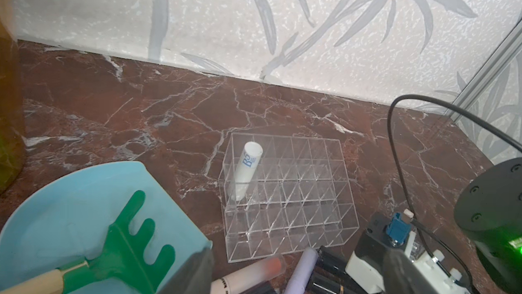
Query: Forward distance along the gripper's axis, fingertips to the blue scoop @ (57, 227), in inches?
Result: 4.2 in
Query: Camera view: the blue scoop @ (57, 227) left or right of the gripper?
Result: Left
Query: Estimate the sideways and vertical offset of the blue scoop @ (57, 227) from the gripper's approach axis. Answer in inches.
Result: Left 8.0 in; down 4.1 in
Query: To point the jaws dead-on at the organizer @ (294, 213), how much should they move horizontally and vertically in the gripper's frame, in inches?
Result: Left 0.1 in; down 6.6 in
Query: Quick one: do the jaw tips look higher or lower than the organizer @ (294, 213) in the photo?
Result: Lower
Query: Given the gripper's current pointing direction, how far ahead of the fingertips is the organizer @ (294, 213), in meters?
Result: 0.180 m
